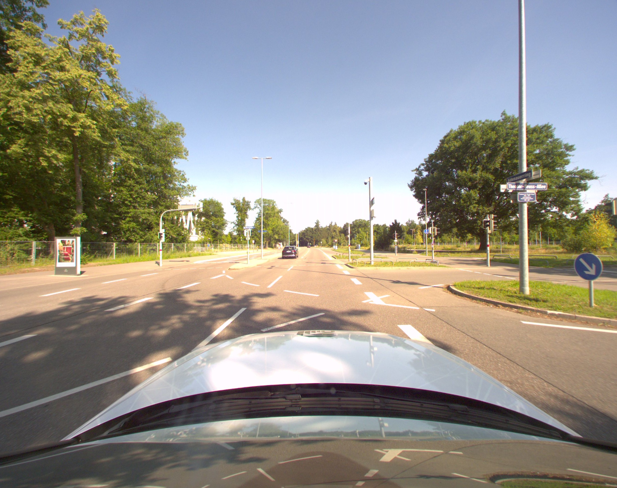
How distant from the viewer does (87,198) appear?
76.8 feet

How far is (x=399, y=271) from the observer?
41.4ft

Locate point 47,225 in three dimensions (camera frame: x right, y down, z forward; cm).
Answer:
(-2405, -154, 2092)

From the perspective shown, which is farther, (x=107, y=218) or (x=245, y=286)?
(x=107, y=218)

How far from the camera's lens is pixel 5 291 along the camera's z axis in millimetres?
9842

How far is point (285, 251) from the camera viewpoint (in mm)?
27287

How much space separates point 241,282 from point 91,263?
20.6 meters

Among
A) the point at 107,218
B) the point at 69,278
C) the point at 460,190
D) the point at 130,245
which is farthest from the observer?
the point at 460,190

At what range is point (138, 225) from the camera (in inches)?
1215

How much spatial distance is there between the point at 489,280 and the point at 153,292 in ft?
40.2

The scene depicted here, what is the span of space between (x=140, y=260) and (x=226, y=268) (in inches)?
563

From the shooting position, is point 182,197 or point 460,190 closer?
point 460,190

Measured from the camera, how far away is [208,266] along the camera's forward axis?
62.8 feet

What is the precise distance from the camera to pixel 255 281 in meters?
10.2

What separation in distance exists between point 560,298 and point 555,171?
3238cm

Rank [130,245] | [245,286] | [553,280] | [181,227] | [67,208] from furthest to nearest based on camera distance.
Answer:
[181,227] → [130,245] → [67,208] → [553,280] → [245,286]

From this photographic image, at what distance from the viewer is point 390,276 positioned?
1078 cm

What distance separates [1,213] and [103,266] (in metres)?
7.84

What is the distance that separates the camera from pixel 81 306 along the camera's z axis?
6.31m

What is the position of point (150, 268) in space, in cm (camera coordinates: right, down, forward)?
(-1418, 221, 2013)

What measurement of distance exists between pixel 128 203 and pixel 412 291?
35080mm

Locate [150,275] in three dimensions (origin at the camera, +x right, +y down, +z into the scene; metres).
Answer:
(-9.82, 1.98, 13.97)
